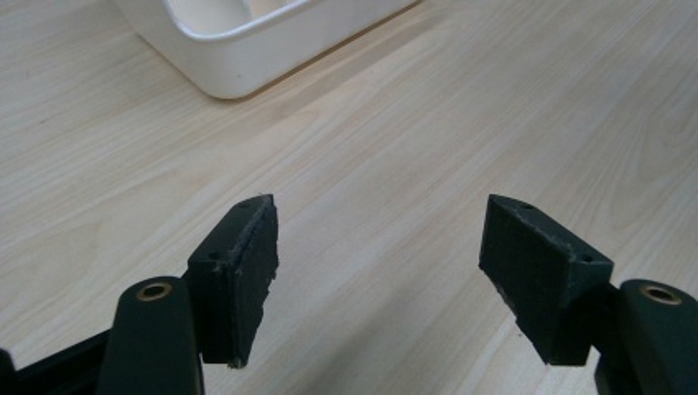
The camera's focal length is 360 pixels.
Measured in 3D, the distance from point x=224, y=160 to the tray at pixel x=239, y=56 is 6cm.
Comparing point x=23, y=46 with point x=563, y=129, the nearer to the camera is point x=563, y=129.
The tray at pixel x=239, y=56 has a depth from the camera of 19cm.
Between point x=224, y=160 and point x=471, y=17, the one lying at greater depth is point x=471, y=17.
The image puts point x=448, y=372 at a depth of 14cm.
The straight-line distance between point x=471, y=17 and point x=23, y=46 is 34cm.
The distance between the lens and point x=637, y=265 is 17cm.
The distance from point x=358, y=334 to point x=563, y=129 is 18cm.
